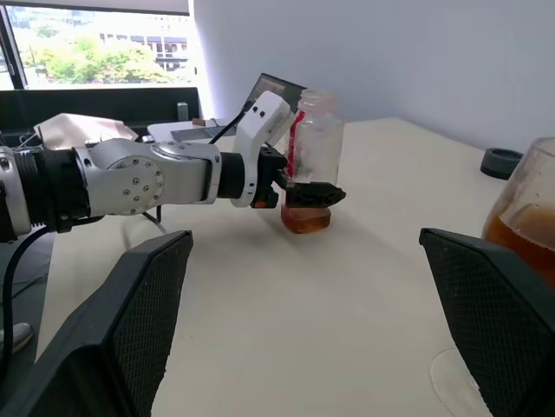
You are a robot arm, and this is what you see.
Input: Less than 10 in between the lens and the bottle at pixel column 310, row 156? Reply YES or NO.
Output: NO
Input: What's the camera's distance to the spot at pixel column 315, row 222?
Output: ~16.0 in
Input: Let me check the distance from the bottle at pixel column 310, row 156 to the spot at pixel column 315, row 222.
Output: ~3.3 in
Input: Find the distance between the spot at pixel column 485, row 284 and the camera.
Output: ~2.9 in
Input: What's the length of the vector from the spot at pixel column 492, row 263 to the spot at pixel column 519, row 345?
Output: ~0.6 in
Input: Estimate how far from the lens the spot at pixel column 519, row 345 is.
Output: ~2.5 in
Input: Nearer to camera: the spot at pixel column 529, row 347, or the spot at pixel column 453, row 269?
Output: The spot at pixel column 529, row 347
